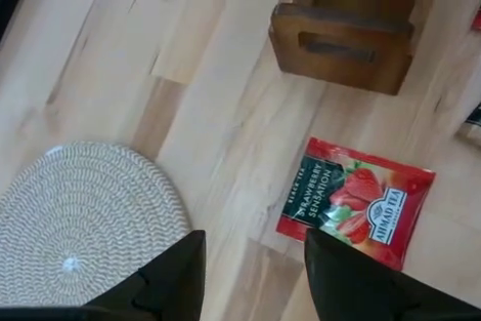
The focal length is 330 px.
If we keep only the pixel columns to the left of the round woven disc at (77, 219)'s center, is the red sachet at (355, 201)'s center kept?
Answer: No.
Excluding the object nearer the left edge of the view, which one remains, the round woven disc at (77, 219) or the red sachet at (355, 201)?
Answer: The red sachet.
